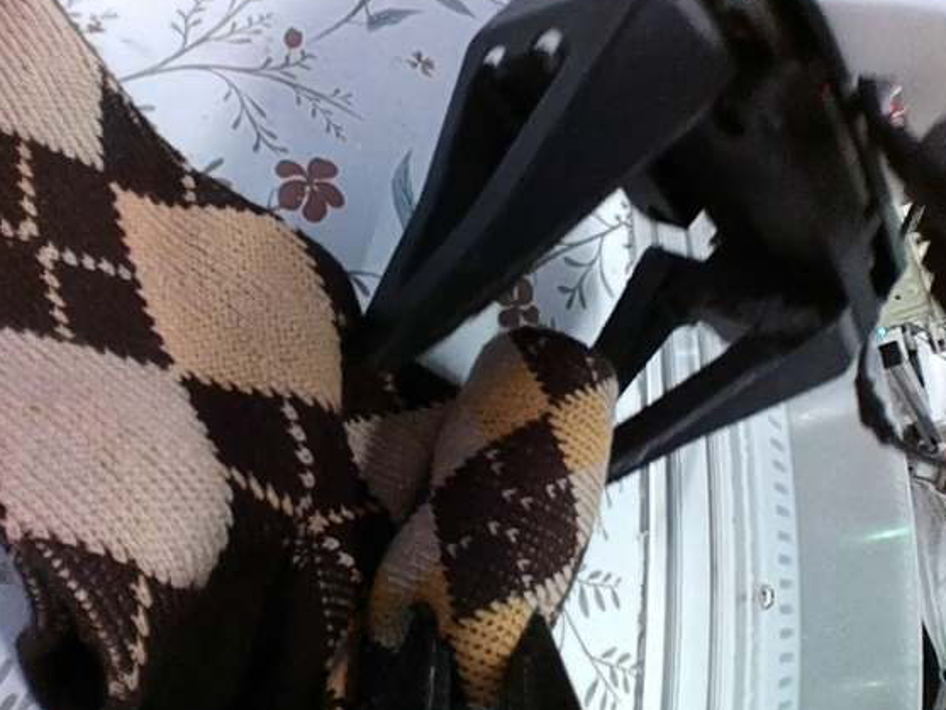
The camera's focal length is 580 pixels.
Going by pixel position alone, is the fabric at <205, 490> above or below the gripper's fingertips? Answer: above
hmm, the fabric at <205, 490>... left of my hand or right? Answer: left
